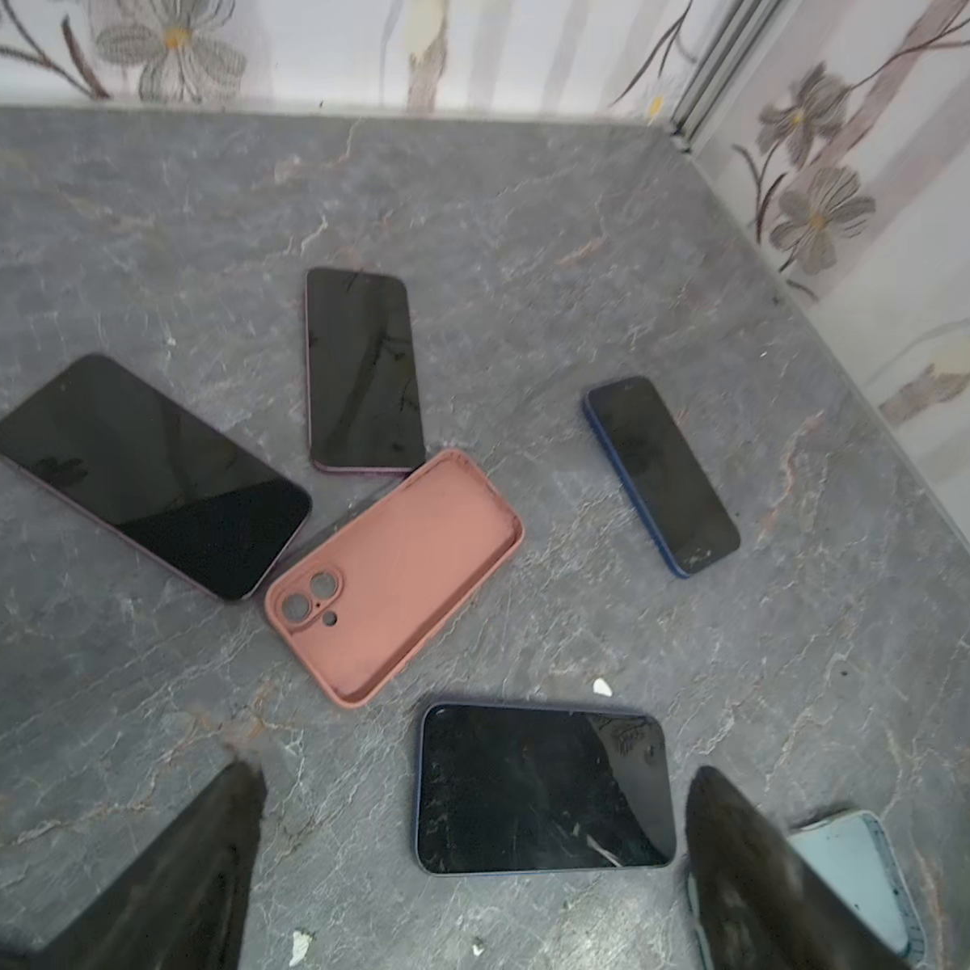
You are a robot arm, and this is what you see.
If a grasp were aimed at the exact centre of this view, on which side of the gripper would the blue phone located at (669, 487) be, left or right? right
If someone blew on the blue phone from the side facing the middle of the photo, which way would it drift in the image, left or right? right
